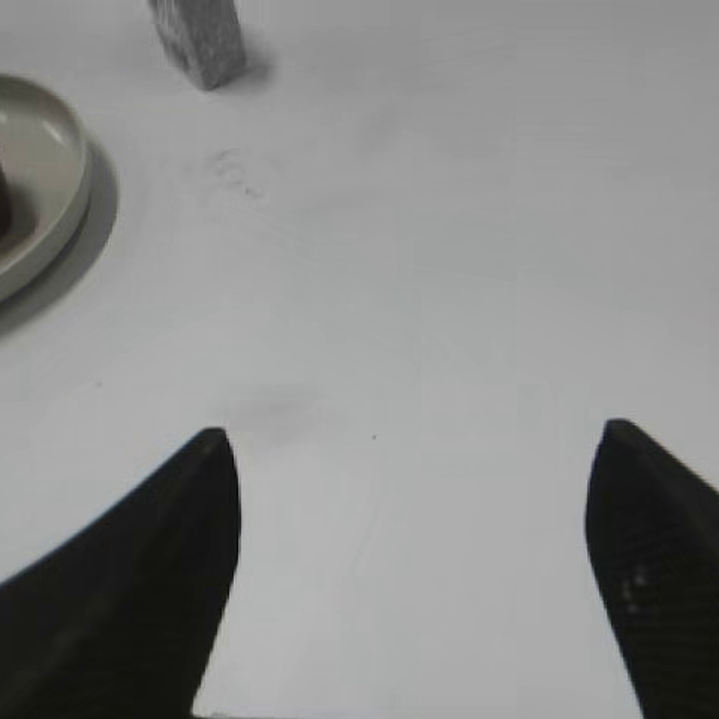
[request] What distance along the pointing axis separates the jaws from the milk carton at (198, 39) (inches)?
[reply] 15.6
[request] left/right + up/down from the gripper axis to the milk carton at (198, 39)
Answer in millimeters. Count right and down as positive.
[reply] [-128, -49]
